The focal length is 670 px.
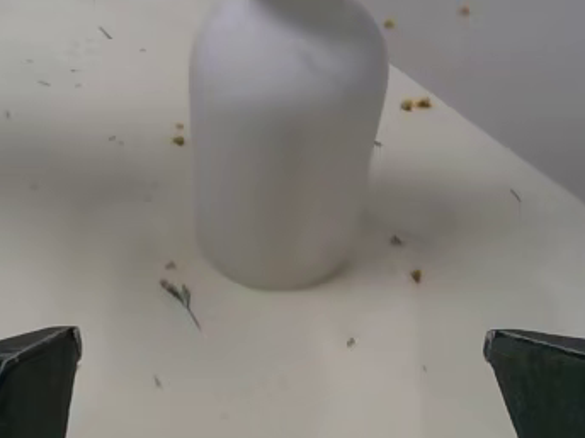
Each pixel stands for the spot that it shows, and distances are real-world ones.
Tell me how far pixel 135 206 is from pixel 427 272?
0.144 metres

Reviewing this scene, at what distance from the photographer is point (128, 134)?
0.367 meters

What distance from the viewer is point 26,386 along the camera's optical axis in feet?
0.246

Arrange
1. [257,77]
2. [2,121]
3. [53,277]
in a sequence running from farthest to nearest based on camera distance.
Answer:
[2,121], [53,277], [257,77]

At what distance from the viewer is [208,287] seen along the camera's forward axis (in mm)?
299

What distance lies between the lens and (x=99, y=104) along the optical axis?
1.254ft

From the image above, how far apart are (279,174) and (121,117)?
0.158 m

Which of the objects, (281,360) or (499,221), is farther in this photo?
(499,221)

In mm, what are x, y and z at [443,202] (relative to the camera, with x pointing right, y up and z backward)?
(76, 7, -354)

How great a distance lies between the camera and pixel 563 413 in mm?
85

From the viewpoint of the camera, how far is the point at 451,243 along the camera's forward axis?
33.4 centimetres

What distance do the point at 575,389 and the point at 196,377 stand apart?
202 mm

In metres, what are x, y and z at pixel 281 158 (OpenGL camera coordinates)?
(-0.004, 0.022, -0.249)

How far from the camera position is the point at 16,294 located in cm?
28.3

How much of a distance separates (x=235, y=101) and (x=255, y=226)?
0.056 metres

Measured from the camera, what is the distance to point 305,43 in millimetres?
232

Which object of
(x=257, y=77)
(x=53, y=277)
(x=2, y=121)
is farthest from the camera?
(x=2, y=121)

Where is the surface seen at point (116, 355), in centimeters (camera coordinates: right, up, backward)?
(-7.2, -5.6, -26.8)

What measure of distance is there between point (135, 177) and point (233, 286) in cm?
8.7

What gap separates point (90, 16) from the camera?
448 mm

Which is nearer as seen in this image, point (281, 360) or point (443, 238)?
point (281, 360)

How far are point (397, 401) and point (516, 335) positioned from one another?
7.07 inches

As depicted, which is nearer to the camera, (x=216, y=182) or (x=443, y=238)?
(x=216, y=182)
